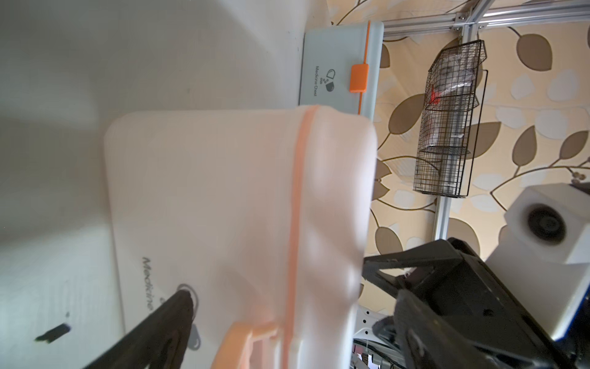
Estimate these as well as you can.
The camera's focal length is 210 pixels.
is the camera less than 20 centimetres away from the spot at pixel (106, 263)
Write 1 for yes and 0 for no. 1
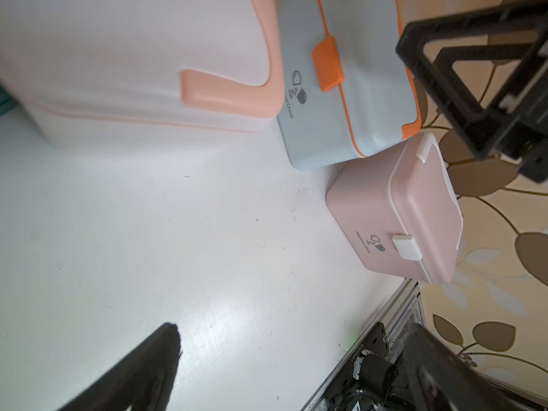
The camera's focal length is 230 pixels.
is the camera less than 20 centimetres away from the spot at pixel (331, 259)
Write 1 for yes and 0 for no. 0
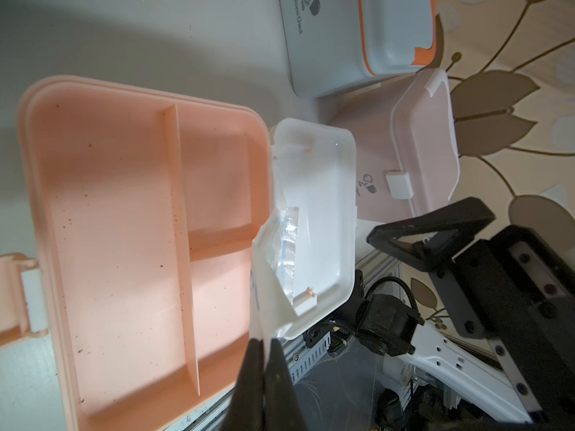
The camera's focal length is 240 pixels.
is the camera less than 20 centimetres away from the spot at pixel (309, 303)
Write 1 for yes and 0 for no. 0
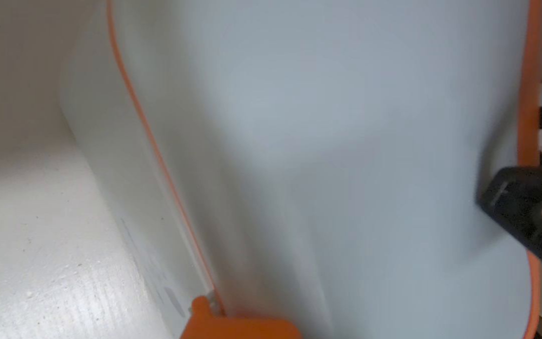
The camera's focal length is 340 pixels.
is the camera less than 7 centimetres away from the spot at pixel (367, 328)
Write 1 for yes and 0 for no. 0
